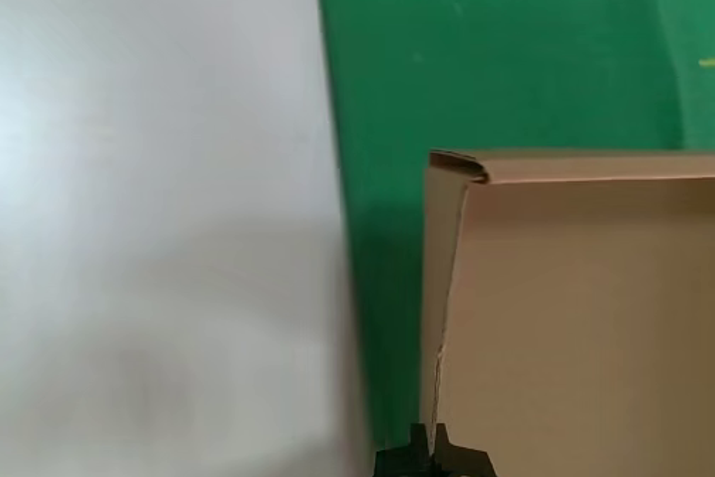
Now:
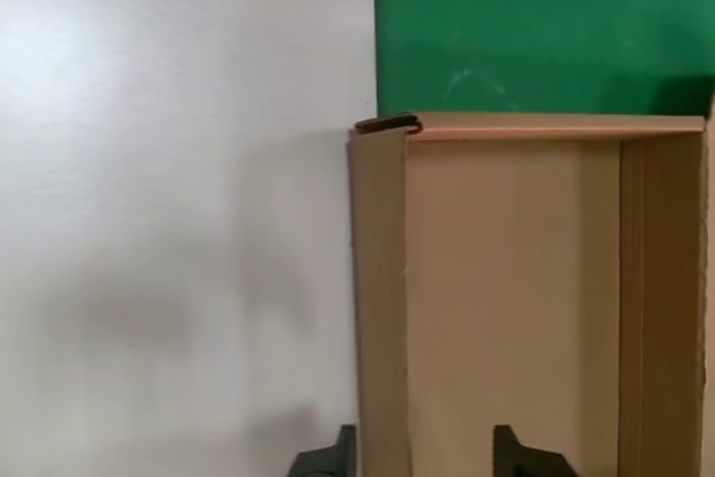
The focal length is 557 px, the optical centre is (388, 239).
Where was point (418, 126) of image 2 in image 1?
moved
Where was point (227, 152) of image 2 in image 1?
[161, 31]
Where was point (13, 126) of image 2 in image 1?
out of view
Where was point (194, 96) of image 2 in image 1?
out of view
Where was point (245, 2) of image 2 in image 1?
out of view
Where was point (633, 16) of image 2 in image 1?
out of view
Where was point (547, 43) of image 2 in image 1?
out of view
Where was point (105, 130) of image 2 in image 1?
out of view
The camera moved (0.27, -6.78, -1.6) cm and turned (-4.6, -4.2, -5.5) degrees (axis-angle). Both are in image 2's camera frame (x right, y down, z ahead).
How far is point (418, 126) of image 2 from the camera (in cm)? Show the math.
Same point in image 1: it moved, so can't triangulate
Estimated depth ≈ 20.3 cm
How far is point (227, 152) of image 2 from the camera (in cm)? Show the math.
Same point in image 1: (161, 31)
Lens distortion: small
With the camera's turn undone = (161, 31) rotated by (4.6, 4.2, 5.5) degrees = (223, -35)
Parallax in y = -35 - 152 = -187 px
Pixels from centre = -35 - 239 = -274 px
Depth = (focal length * move down - pixels from centre * move ahead) / parallax = (557 * (-6.78) - (-274) * (-1.6)) / (-187) = (-3776.46 - 438.4) / (-187) = -4214.86 / (-187) = 22.5 cm
